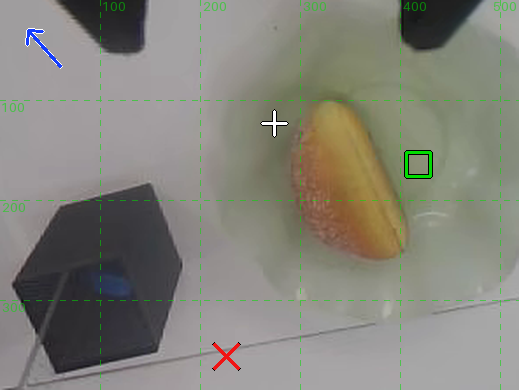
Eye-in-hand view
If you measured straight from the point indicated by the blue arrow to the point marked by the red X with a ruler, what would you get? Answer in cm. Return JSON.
{"estimate_cm": 28.3}

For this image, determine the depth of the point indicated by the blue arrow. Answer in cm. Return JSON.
{"estimate_cm": 57.0}

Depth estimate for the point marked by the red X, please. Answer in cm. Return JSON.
{"estimate_cm": 67.5}

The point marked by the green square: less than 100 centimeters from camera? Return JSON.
{"estimate": true}

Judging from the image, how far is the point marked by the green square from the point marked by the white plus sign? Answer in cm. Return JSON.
{"estimate_cm": 10.5}

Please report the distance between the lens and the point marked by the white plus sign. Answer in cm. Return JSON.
{"estimate_cm": 56.4}

